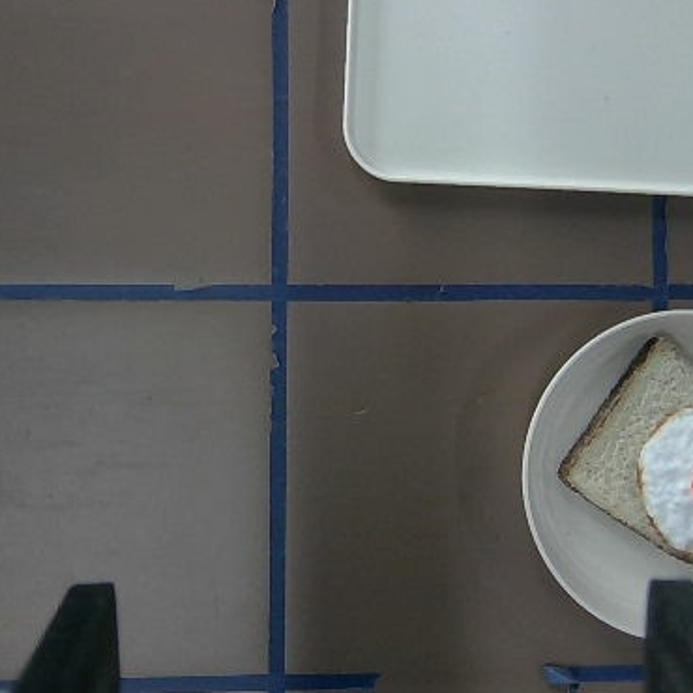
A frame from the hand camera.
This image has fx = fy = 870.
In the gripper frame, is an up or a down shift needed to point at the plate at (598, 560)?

Down

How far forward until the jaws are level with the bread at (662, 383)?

0.363 m

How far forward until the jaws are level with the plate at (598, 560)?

0.357 m

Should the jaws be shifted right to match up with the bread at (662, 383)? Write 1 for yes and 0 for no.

1

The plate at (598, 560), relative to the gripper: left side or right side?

Right

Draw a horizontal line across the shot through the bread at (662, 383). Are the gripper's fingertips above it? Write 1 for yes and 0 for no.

0

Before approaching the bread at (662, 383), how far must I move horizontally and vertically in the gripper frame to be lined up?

Right by 0.199 m and down by 0.037 m

